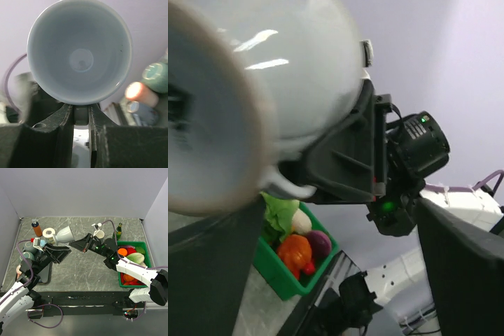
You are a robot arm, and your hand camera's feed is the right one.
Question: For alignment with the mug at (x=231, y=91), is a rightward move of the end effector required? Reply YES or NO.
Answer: NO

